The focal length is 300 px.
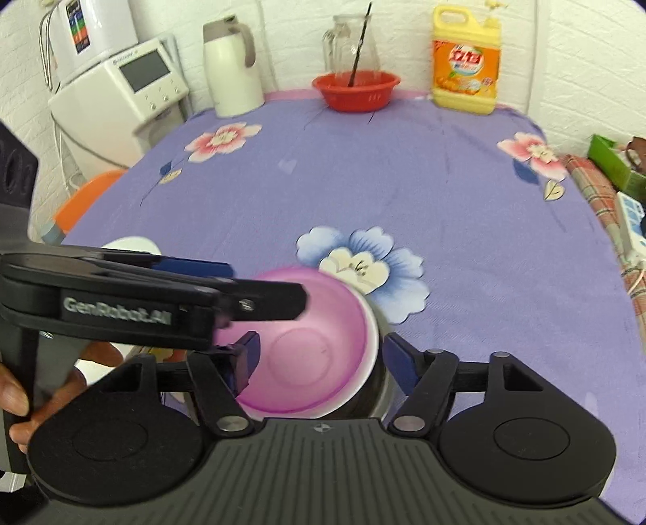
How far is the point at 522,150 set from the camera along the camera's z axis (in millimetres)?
409

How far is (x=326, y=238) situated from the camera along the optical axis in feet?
1.046

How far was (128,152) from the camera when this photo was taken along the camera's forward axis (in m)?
0.693

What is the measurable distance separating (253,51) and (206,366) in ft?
2.266

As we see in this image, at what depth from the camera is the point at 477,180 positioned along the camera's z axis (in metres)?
0.359

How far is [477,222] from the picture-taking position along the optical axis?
30.7 centimetres

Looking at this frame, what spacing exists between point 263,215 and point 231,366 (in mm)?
286

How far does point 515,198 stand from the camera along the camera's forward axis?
326 mm

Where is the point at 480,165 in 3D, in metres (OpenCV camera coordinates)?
(0.230, -0.143, 0.384)

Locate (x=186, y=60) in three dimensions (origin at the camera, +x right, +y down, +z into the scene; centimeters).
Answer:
(-40.9, -60.1, 67.8)

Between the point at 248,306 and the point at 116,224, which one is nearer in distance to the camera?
the point at 248,306

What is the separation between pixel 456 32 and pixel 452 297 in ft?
1.754

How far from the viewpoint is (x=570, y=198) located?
1.019 ft

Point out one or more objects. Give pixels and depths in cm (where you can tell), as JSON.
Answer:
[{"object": "pink bowl", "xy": [311, 339]}, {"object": "purple flowered tablecloth", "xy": [363, 182], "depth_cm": 38.1}, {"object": "white appliance", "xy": [121, 93], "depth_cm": 54.0}, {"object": "red basket", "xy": [355, 91], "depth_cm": 50.0}, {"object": "dark metal bowl", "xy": [380, 387]}, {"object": "white thermos", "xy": [232, 64], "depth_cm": 56.7}]

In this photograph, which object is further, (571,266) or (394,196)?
(394,196)

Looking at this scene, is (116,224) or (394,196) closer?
(394,196)

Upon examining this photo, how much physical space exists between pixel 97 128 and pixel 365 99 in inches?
29.84

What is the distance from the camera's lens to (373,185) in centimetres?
37.5
